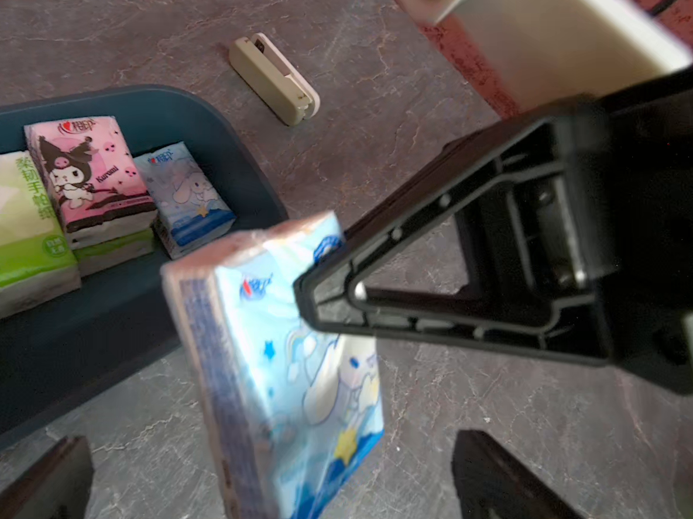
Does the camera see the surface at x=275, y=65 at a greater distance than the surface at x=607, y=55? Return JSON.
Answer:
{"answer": true}
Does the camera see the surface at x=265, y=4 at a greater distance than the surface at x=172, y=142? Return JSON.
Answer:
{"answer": true}
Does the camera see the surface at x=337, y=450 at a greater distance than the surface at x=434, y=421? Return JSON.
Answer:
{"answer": false}
